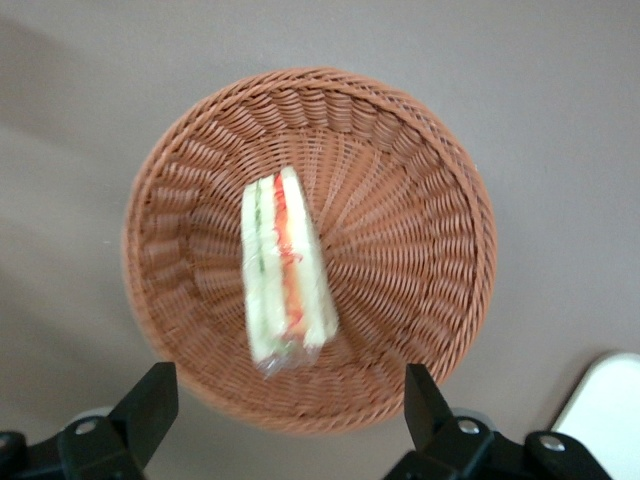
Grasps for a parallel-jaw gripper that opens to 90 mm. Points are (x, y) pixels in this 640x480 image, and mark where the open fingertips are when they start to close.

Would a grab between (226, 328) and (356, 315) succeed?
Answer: Yes

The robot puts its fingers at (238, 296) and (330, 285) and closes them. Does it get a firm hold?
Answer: Yes

